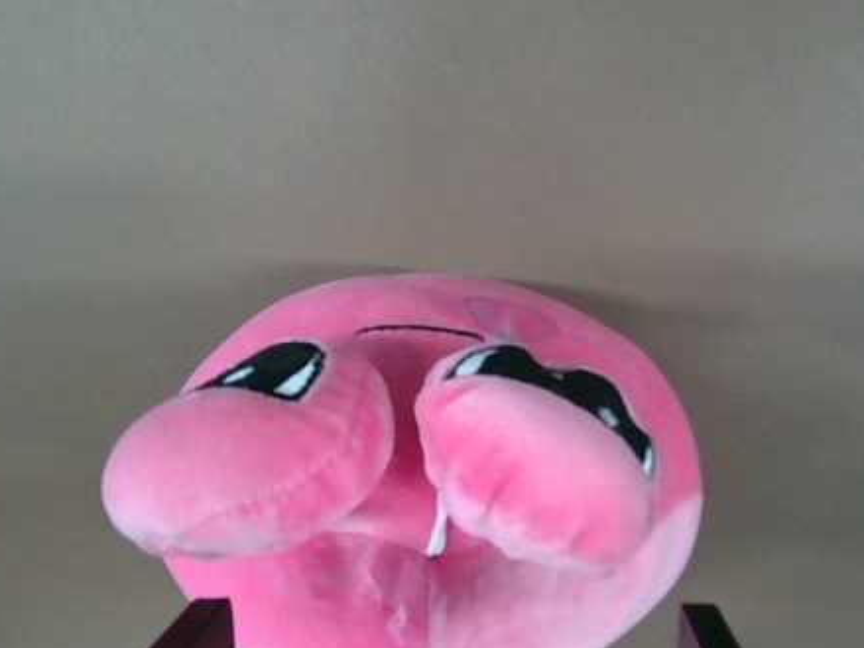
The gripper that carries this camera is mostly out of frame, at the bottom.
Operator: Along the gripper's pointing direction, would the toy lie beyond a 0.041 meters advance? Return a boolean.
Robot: false
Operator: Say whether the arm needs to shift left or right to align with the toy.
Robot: left
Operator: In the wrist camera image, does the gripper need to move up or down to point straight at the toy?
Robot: up
